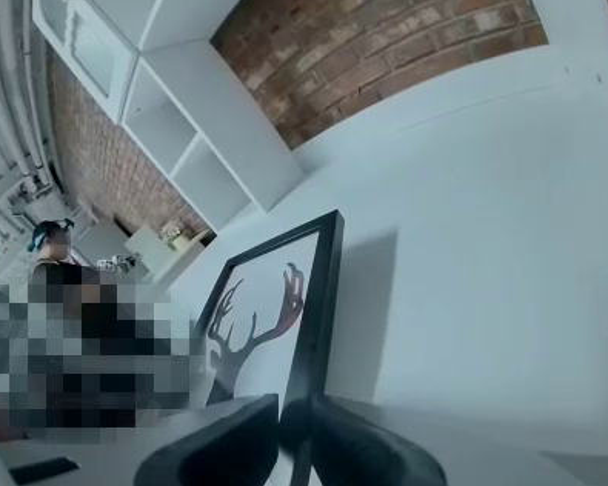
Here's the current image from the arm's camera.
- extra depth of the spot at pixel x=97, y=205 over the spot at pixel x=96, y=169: 22 inches
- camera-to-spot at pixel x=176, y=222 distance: 60 inches
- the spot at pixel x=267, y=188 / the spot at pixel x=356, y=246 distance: 17 inches
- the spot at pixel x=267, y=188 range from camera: 24 inches
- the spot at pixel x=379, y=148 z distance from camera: 19 inches
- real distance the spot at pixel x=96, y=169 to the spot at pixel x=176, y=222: 40 inches
